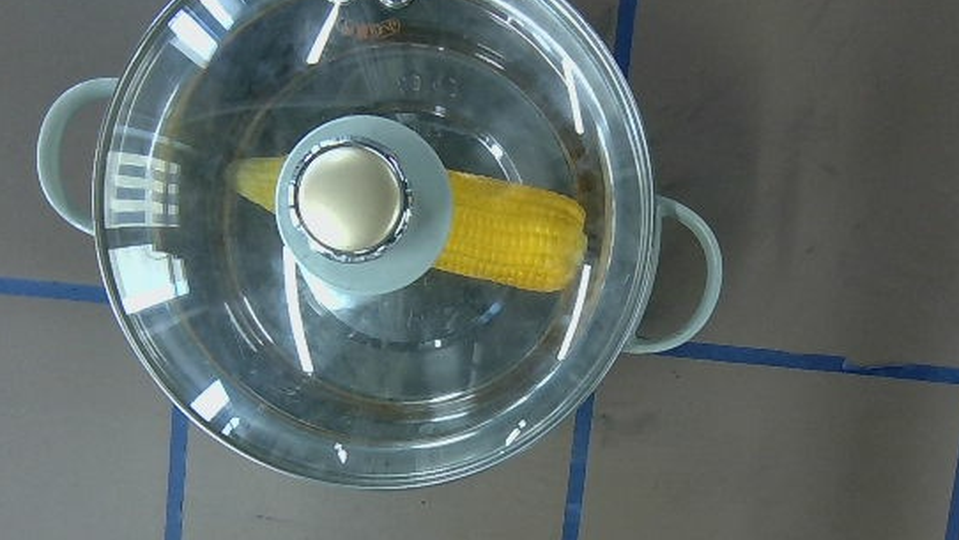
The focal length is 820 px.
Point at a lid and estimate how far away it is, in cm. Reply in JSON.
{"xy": [375, 236], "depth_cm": 29.2}
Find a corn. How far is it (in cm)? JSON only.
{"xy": [517, 236], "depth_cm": 39.1}
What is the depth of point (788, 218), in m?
0.486
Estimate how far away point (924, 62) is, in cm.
47.7
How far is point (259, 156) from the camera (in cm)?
41.0
